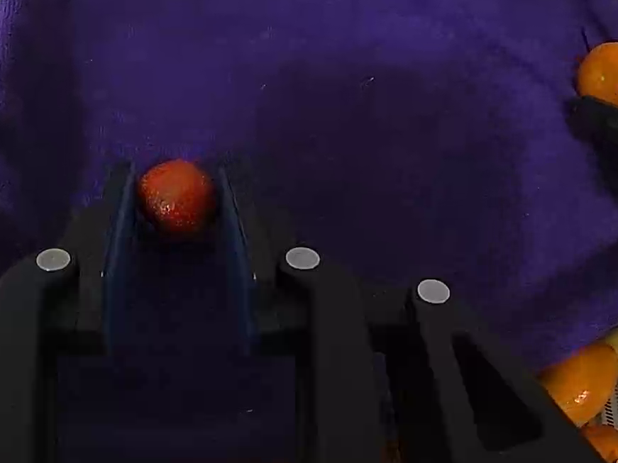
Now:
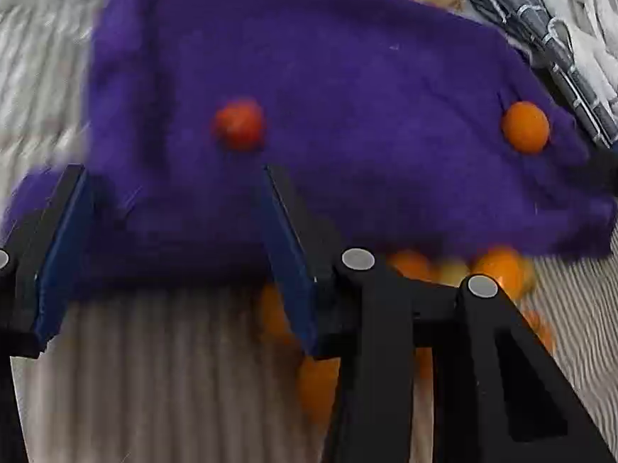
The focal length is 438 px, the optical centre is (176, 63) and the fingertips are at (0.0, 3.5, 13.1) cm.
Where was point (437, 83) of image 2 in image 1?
[489, 31]
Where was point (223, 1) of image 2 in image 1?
out of view
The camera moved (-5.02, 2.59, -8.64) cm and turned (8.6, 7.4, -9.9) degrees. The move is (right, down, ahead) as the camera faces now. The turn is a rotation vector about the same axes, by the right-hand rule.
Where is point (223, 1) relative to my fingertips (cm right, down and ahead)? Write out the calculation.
In image 1: out of view, so can't triangulate
Estimated depth ≈ 28.4 cm
Right of the camera = (x - centre x) · depth / focal length = (223 - 176) · 28.4 / 438 = 3.0 cm
Down from the camera = (y - centre y) · depth / focal length = (1 - 63) · 28.4 / 438 = -4.0 cm
From the fingertips = (right, down, depth) - fingertips = (3.0, -4.0, 28.4) - (0.0, 3.5, 13.1) = (3.0, -7.5, 15.3) cm
Between the fingers? no
